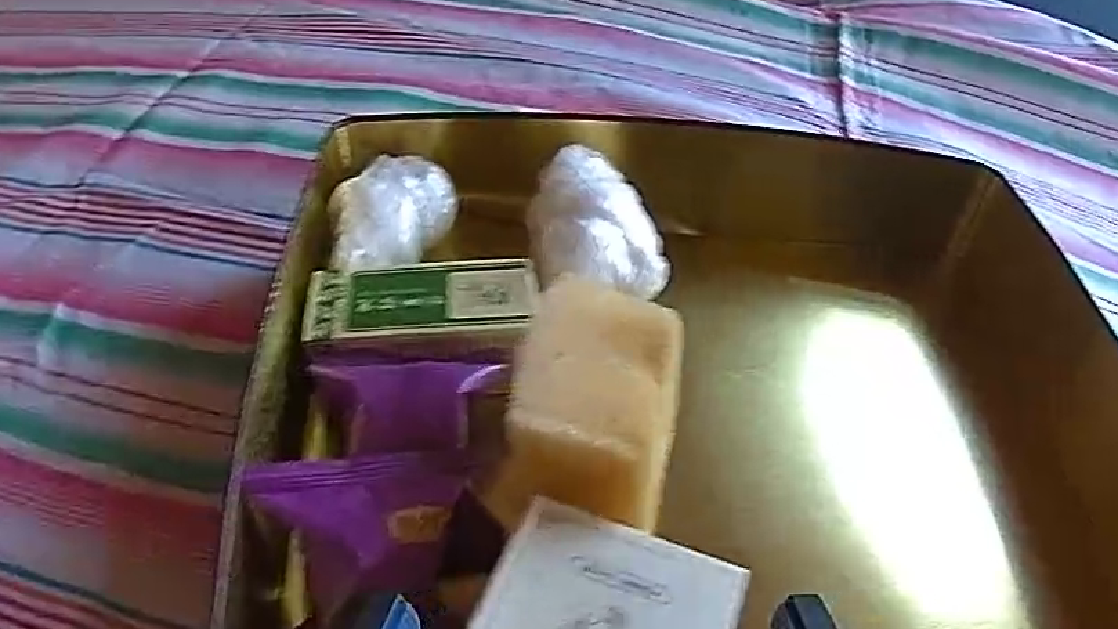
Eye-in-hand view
Q: Judging by the image, how wide do you think the yellow sponge is?
A: 38 mm
